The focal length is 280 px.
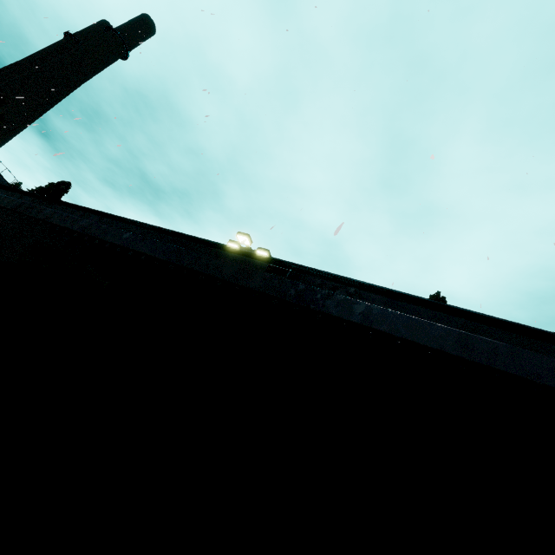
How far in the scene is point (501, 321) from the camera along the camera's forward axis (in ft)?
3.43

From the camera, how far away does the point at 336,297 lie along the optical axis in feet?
4.03

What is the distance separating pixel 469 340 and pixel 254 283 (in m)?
0.91

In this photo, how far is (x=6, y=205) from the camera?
2.28 m

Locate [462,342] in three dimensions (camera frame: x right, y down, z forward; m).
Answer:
(0.69, 0.24, 1.03)

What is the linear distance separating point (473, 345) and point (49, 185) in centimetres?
4813

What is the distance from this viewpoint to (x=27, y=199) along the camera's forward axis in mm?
2363

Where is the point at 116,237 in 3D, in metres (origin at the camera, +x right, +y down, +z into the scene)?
(-1.02, -0.26, 1.77)

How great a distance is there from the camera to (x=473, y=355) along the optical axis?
3.27ft

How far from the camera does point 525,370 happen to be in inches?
37.0

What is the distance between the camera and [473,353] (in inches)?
39.4

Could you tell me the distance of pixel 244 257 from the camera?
1.53 metres

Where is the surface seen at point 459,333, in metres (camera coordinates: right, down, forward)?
(0.69, 0.21, 1.05)

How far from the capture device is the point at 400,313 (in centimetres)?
113
